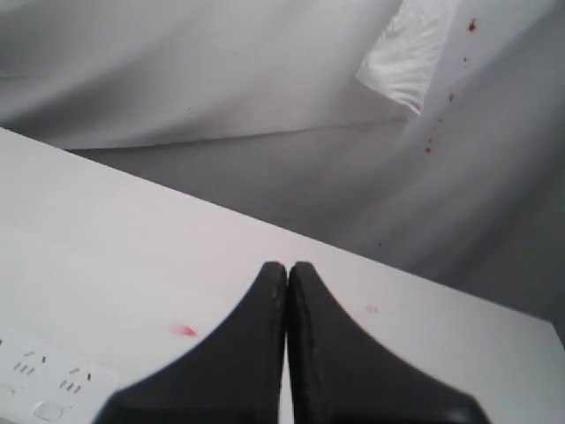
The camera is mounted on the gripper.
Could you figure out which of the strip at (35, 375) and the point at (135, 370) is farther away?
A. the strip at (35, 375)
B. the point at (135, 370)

B

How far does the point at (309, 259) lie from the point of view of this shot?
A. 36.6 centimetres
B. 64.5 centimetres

B

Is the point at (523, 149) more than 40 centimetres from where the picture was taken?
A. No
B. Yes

B

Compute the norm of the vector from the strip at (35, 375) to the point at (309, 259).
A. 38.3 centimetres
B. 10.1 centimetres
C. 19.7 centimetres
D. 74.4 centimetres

A

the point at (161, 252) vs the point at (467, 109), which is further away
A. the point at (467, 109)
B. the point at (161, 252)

A

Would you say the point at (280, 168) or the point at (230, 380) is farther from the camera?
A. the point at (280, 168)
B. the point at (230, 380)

A

